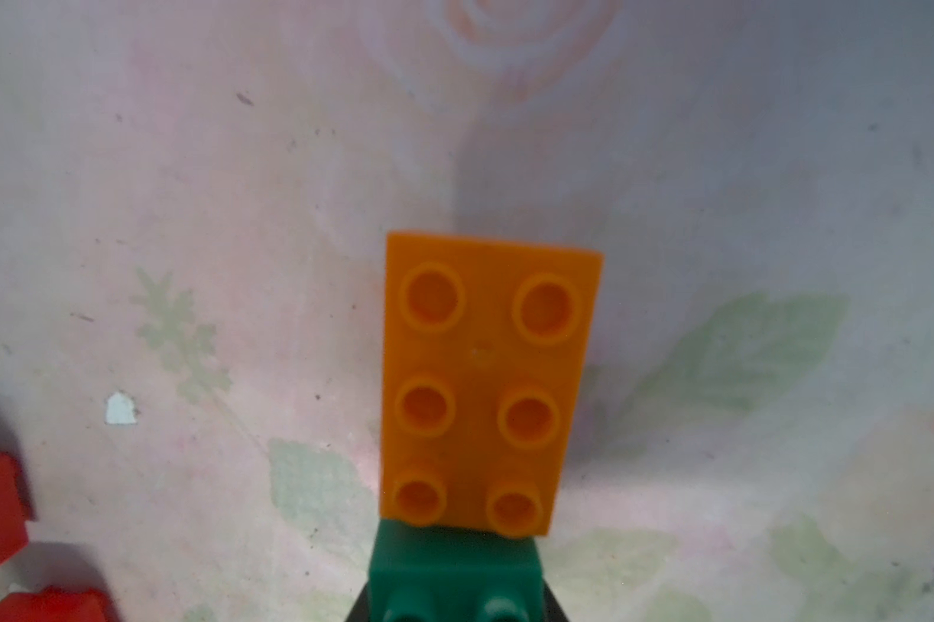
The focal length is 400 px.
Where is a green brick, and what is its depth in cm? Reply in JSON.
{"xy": [453, 582], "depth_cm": 7.2}
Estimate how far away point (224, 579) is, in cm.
13.7
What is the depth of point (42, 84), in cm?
9.1
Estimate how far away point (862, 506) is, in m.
0.111
